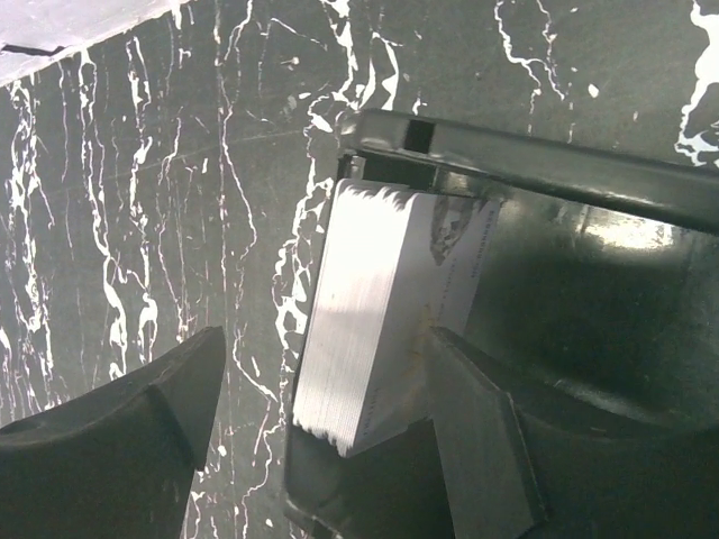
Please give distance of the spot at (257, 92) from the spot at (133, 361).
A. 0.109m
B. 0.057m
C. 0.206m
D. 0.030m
C
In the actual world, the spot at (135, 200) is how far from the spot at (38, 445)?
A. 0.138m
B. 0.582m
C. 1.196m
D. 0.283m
D
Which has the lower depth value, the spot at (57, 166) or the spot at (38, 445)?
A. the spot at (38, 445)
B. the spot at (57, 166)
A
